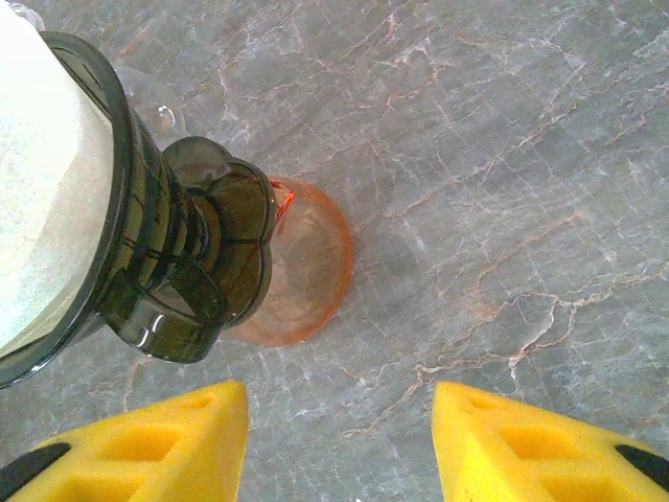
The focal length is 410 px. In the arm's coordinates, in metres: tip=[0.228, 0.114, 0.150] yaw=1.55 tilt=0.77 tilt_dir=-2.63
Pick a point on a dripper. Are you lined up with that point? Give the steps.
Dripper: at (172, 261)
Where the gripper would land, going straight down: (454, 358)
Error right in the image: about -0.058 m
Error up in the image: about 0.037 m
Image right, in the arm's axes = (cos(yaw), sin(yaw)) = (cos(1.55), sin(1.55)) = (0.021, 1.000)
Image up, in the arm's axes = (-sin(yaw), cos(yaw)) = (-1.000, 0.021)
Move = error right * image right + error up * image up = -0.058 * (0.021, 1.000) + 0.037 * (-1.000, 0.021) = (-0.038, -0.057) m
Goal = tip + move = (0.228, 0.114) + (-0.038, -0.057) = (0.190, 0.057) m
Distance to move = sqrt((-0.038)^2 + (-0.057)^2) = 0.069 m
Lined up (within 0.02 m)? 0.069 >= 0.02, so no
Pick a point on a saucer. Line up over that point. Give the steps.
Saucer: at (303, 261)
Where the gripper would land, going straight down: (454, 358)
Error right in the image: about -0.088 m
Error up in the image: about 0.056 m
Image right, in the arm's axes = (cos(yaw), sin(yaw)) = (cos(1.55), sin(1.55)) = (0.021, 1.000)
Image up, in the arm's axes = (-sin(yaw), cos(yaw)) = (-1.000, 0.021)
Move = error right * image right + error up * image up = -0.088 * (0.021, 1.000) + 0.056 * (-1.000, 0.021) = (-0.058, -0.087) m
Goal = tip + move = (0.228, 0.114) + (-0.058, -0.087) = (0.170, 0.027) m
Distance to move = sqrt((-0.058)^2 + (-0.087)^2) = 0.105 m
Lined up before the move (within 0.02 m)? 0.105 >= 0.02, so no
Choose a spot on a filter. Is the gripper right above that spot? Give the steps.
Filter: at (47, 178)
Where the gripper would land, going straight down: (454, 358)
Error right in the image: about -0.050 m
Error up in the image: about 0.048 m
Image right, in the arm's axes = (cos(yaw), sin(yaw)) = (cos(1.55), sin(1.55)) = (0.021, 1.000)
Image up, in the arm's axes = (-sin(yaw), cos(yaw)) = (-1.000, 0.021)
Move = error right * image right + error up * image up = -0.050 * (0.021, 1.000) + 0.048 * (-1.000, 0.021) = (-0.049, -0.049) m
Goal = tip + move = (0.228, 0.114) + (-0.049, -0.049) = (0.179, 0.065) m
Distance to move = sqrt((-0.049)^2 + (-0.049)^2) = 0.069 m
Lined up (within 0.02 m)? 0.069 >= 0.02, so no
